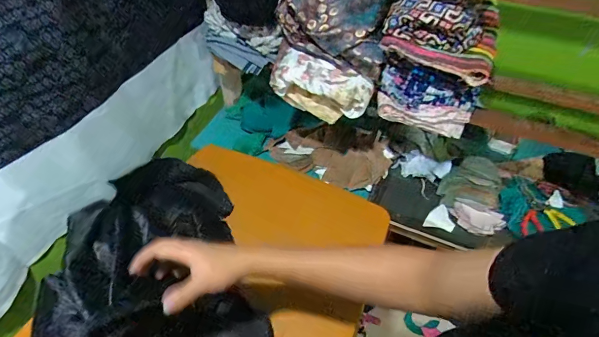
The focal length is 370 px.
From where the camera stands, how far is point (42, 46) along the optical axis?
610 mm

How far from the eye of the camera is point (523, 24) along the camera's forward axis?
791mm

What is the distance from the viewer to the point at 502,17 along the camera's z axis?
768mm

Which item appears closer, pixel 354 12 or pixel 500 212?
pixel 354 12

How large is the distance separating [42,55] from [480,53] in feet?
2.548

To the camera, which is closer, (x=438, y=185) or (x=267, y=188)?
(x=267, y=188)

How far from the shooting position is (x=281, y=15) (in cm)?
70.9

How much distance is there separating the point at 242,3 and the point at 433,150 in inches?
24.74

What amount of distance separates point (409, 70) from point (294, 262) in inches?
18.25

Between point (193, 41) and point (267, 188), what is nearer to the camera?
point (267, 188)

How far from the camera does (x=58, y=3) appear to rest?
0.615 m

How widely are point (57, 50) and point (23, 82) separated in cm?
8.2

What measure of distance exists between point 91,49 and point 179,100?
12.57 inches

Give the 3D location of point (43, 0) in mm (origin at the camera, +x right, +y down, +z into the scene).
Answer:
(-424, -277, 589)

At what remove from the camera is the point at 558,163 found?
40.59 inches

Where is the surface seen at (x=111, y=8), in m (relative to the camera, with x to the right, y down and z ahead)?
(-0.380, -0.322, 0.728)

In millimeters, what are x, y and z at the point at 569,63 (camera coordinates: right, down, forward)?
(619, -242, 889)

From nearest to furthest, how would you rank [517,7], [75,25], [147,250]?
[147,250], [75,25], [517,7]

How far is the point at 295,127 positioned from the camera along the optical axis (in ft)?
3.513

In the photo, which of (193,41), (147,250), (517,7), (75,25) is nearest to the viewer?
(147,250)

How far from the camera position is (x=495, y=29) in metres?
0.749

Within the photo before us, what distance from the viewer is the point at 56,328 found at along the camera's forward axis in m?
0.494

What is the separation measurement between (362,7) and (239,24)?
27.5 centimetres
